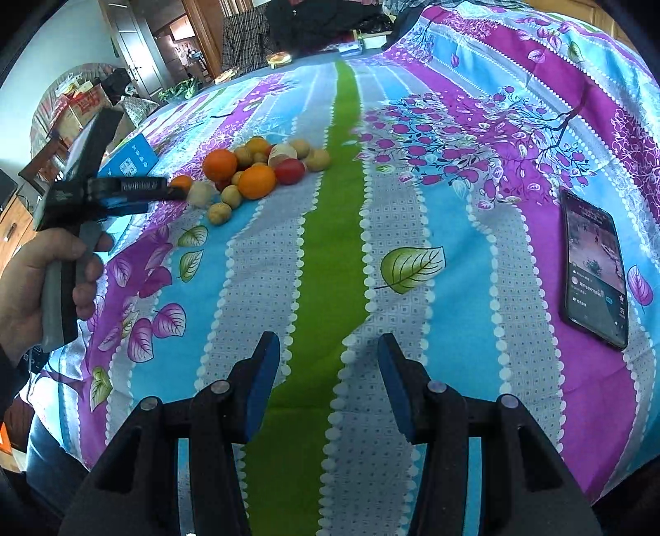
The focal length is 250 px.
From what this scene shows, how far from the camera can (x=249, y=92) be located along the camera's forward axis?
0.561m

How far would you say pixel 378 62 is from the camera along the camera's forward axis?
1.843 ft

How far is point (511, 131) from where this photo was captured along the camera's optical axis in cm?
21.4

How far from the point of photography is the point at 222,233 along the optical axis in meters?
0.229

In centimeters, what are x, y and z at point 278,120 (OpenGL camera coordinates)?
(-8.8, 26.3, -37.0)

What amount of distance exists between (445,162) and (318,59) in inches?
36.94

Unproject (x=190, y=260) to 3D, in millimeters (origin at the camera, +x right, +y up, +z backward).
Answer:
(-122, 12, -200)

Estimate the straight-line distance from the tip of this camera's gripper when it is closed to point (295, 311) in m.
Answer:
0.040

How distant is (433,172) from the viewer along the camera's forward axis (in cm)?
21.2

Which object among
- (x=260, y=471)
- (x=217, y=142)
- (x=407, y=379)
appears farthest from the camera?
(x=217, y=142)

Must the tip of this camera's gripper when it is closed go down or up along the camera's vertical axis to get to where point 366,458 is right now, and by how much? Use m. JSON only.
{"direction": "down", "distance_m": 0.055}

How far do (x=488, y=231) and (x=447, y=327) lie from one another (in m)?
0.084

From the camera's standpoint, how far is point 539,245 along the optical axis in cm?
14.0

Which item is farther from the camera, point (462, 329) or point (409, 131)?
point (409, 131)

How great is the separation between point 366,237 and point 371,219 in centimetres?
1.5

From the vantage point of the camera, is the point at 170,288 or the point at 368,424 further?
the point at 170,288

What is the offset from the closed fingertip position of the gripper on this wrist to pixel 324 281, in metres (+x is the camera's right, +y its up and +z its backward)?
(-0.005, 0.032, -0.041)

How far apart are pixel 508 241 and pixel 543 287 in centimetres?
4.2

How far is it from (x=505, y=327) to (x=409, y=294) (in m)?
0.064

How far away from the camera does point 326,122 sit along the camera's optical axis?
0.321 m

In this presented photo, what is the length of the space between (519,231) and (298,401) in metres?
0.188

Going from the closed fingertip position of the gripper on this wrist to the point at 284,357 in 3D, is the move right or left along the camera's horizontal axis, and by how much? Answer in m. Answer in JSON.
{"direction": "left", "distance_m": 0.027}

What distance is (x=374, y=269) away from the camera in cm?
16.9

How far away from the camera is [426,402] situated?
71 mm

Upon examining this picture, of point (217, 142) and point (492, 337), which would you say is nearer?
point (492, 337)

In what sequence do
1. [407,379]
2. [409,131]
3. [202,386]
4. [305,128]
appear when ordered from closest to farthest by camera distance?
[407,379], [202,386], [409,131], [305,128]

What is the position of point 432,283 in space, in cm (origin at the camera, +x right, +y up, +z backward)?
(6.3, -0.5, -14.6)
